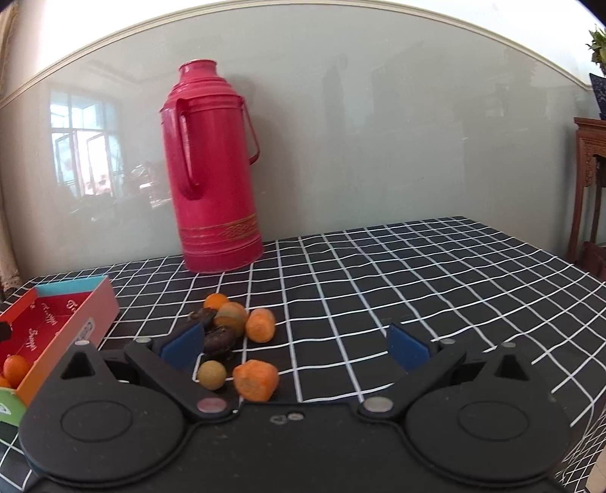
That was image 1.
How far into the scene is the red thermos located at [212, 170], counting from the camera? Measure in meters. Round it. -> 0.39
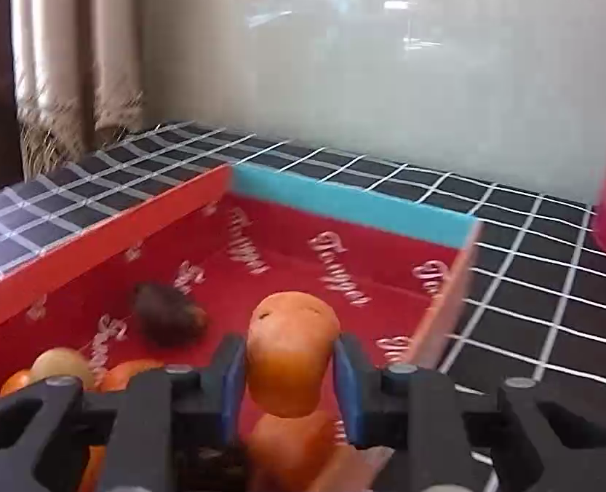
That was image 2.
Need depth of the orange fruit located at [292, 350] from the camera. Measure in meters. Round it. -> 0.13
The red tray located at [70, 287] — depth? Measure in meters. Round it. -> 0.25
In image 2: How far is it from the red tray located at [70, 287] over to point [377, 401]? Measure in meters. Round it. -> 0.20
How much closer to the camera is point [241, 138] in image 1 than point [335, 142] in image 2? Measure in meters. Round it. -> 0.17
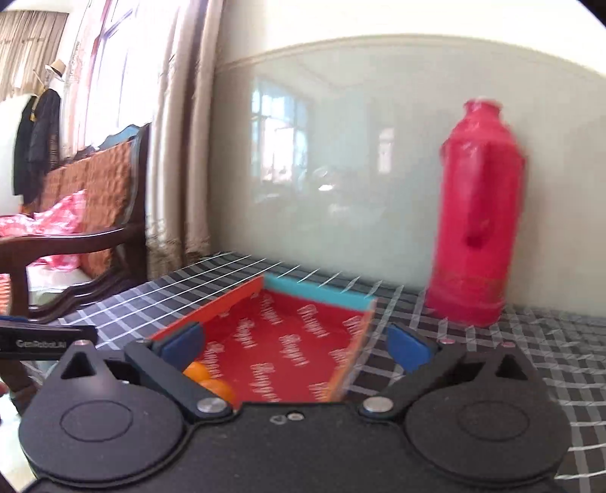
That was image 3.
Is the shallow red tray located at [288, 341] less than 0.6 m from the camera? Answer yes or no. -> Yes.
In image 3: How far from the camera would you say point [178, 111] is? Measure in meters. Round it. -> 0.59
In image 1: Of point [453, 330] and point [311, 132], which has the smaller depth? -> point [453, 330]
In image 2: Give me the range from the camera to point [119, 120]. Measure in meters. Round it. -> 0.65
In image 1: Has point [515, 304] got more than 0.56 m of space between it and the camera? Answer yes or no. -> No.
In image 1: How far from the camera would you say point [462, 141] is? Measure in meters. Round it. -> 0.56
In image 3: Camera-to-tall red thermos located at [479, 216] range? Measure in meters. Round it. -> 0.32
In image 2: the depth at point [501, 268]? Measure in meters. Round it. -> 0.34
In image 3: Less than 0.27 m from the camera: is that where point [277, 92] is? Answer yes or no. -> No.
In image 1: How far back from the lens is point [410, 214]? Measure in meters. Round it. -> 0.60
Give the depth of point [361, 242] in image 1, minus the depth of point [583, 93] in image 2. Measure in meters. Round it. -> 0.07
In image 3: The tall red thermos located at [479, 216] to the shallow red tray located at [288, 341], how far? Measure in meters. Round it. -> 0.31
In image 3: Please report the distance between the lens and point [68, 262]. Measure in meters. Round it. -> 0.80
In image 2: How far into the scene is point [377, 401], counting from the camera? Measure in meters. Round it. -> 0.10
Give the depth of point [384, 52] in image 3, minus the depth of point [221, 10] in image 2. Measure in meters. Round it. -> -0.14
